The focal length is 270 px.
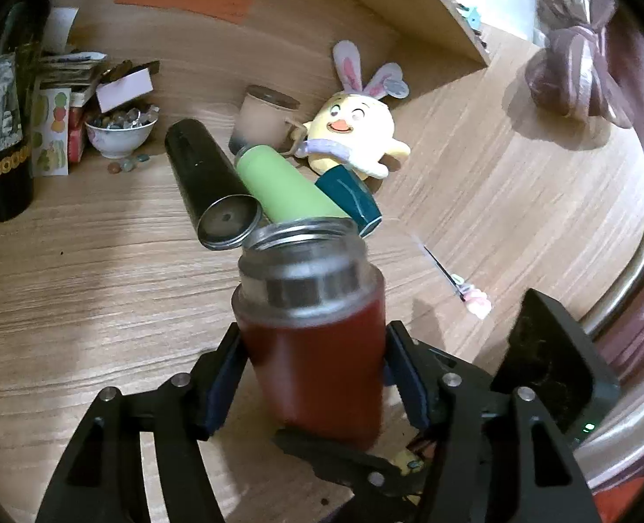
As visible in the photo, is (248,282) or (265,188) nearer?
(248,282)

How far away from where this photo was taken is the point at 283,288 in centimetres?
8.1

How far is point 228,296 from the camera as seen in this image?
208 mm

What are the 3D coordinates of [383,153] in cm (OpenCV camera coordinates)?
(11.2, -19.6, 44.9)

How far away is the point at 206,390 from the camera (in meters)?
0.072

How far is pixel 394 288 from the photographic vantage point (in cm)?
32.6

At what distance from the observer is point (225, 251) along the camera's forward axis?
0.243 m

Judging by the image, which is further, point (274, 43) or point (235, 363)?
point (274, 43)

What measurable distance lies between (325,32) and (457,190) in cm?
37.2

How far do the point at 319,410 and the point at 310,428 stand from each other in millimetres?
15

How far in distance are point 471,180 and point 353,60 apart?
0.307 metres

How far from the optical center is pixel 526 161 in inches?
12.22

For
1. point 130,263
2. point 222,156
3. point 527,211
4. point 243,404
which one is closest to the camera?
point 243,404

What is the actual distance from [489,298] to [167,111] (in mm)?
612

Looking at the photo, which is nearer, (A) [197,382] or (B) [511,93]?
(A) [197,382]

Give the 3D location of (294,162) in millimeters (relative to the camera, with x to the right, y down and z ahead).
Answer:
(-51, -189, 485)

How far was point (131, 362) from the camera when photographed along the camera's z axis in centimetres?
13.0

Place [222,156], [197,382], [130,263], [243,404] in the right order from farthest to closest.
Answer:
[222,156], [130,263], [243,404], [197,382]

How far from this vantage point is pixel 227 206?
220mm

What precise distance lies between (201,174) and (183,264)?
0.276ft

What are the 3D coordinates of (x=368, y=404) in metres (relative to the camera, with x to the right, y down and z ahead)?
(0.021, 0.064, 0.106)

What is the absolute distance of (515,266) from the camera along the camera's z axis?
353mm

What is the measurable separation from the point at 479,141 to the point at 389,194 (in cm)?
21.3
